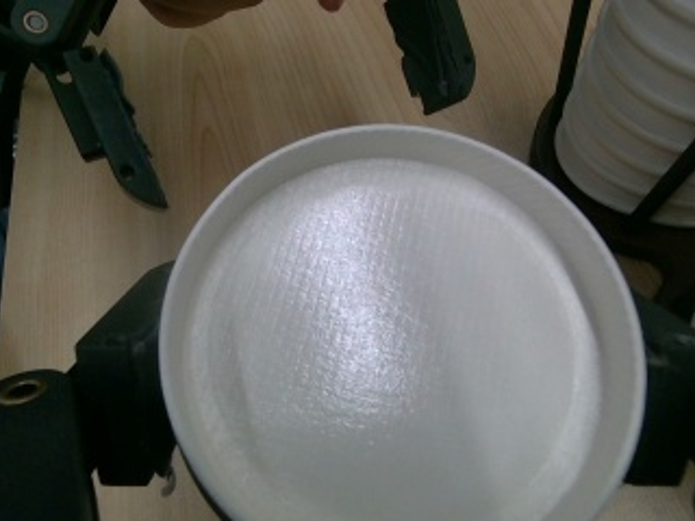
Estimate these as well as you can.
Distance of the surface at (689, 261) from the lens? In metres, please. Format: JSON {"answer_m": 0.189}
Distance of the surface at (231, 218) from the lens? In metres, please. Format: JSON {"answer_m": 0.079}
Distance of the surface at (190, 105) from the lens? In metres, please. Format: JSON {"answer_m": 0.284}
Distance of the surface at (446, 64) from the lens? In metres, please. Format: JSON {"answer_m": 0.146}
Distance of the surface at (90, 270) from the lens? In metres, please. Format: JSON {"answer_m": 0.240}
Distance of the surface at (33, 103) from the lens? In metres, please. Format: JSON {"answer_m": 0.307}
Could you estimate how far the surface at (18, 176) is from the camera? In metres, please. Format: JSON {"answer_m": 0.278}
